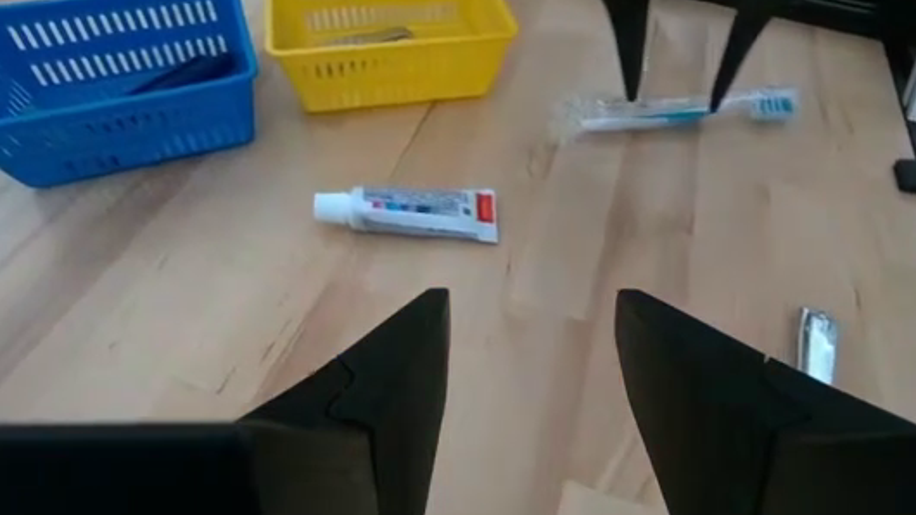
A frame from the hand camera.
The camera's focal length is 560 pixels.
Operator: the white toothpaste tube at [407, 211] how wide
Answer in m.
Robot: 0.025 m.
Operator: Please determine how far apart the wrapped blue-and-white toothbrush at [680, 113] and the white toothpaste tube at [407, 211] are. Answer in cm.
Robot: 20.6 cm.
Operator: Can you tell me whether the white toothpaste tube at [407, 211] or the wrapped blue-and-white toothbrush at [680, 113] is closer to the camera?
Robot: The white toothpaste tube.
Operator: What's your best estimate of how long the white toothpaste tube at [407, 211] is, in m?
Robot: 0.100 m.
